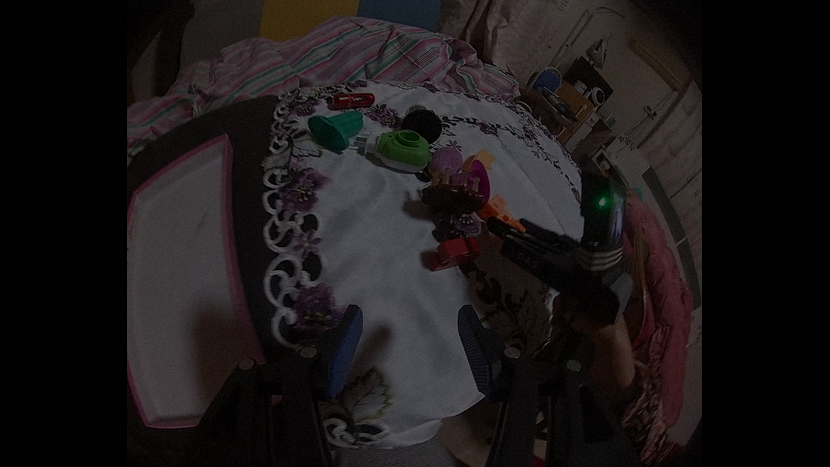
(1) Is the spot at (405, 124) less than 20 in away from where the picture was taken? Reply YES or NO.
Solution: YES.
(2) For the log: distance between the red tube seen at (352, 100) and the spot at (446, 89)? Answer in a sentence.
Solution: I get 12.7 in.
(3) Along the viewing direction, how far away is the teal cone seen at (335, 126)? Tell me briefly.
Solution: Roughly 8.5 in from the viewpoint.
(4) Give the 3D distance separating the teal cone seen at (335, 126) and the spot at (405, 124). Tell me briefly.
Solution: Looks like 4.0 in.
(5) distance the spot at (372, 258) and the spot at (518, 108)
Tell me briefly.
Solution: approx 29.6 in
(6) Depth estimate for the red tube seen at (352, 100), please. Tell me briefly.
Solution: Maybe 11.3 in.
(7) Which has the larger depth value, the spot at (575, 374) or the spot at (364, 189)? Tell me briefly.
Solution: The spot at (364, 189).
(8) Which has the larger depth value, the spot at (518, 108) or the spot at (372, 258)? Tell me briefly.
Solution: Probably the spot at (518, 108).
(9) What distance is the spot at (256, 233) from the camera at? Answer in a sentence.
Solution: I'd say 7.0 in.
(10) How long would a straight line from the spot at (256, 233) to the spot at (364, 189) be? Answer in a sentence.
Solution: The distance is about 4.8 in.
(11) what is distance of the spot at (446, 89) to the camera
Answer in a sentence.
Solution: That's 18.5 in.
